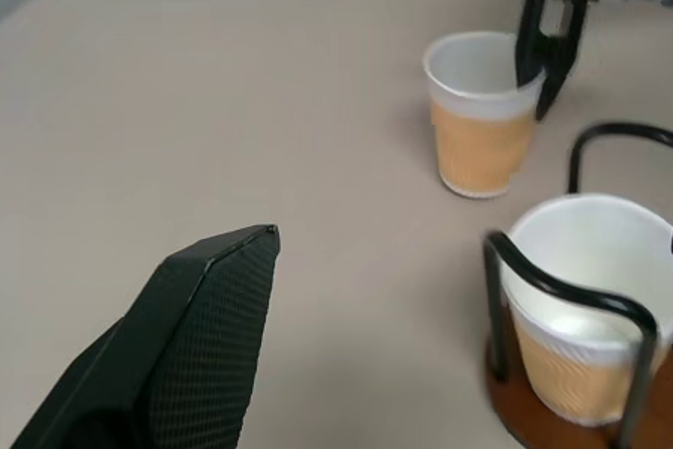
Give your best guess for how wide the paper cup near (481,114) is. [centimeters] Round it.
6 cm or so.
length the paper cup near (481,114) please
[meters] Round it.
Best guess, 0.10 m.
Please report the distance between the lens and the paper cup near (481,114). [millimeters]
Estimated at 333 mm.
